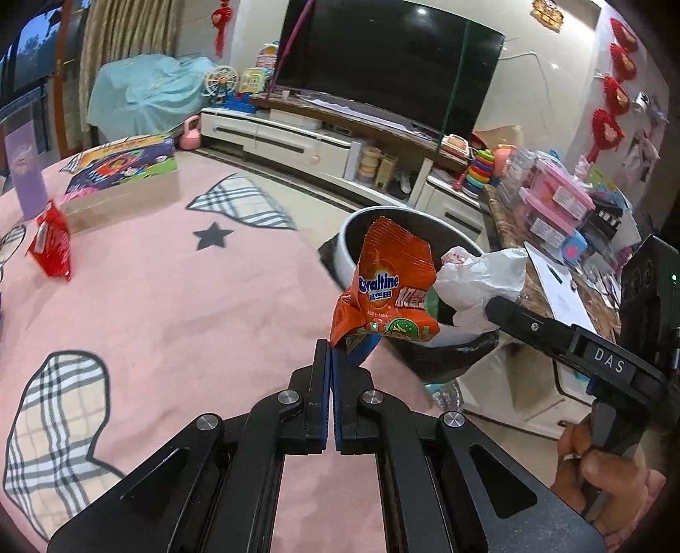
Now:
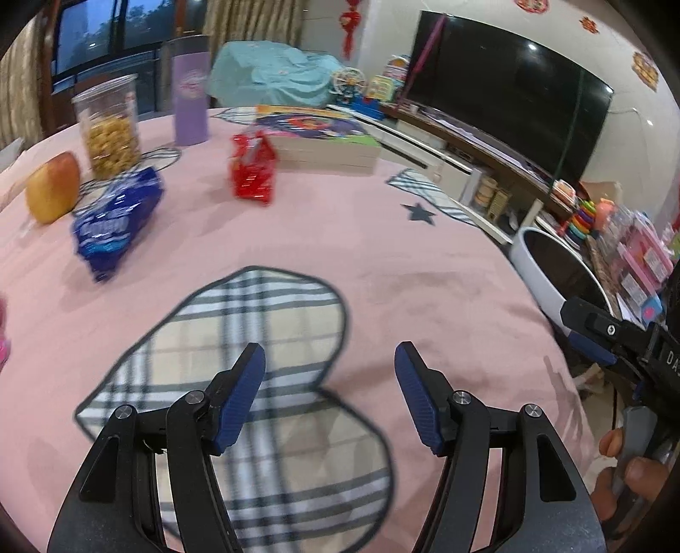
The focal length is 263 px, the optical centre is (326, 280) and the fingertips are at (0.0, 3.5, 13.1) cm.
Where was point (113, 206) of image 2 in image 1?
out of view
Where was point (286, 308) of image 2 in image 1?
[72, 389]
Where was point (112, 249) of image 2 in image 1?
out of view
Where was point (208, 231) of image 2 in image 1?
[32, 321]
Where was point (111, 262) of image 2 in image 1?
out of view
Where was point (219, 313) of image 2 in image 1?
[39, 400]
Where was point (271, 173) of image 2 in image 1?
[66, 247]
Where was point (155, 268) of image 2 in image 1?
[8, 365]
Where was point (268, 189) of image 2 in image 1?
[67, 262]
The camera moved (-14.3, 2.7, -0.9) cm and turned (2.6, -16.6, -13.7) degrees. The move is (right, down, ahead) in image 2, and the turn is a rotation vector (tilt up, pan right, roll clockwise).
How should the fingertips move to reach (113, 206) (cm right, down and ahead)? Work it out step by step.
Same point in image 1: out of view, so can't triangulate
Estimated depth ≈ 15.1 cm
Right of the camera ≈ -17.0 cm
Down from the camera ≈ -5.8 cm
Offset = (right, down, depth) − fingertips = (-17.0, -5.8, 15.1) − (0.0, 3.5, 13.1) = (-17.0, -9.3, 2.0) cm
If I closed now, would that point be between the fingertips? no
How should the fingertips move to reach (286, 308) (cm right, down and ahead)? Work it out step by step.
Same point in image 1: (72, 389)
Lens distortion: too large to triangulate
Estimated depth ≈ 17.3 cm
Right of the camera = (x − centre x) × depth / focal length = (286 − 326) × 17.3 / 263 = -2.6 cm
Down from the camera = (y − centre y) × depth / focal length = (308 − 280) × 17.3 / 263 = 1.8 cm
Offset = (right, down, depth) − fingertips = (-2.6, 1.8, 17.3) − (0.0, 3.5, 13.1) = (-2.6, -1.7, 4.2) cm
If I closed now, would that point be between the fingertips? no
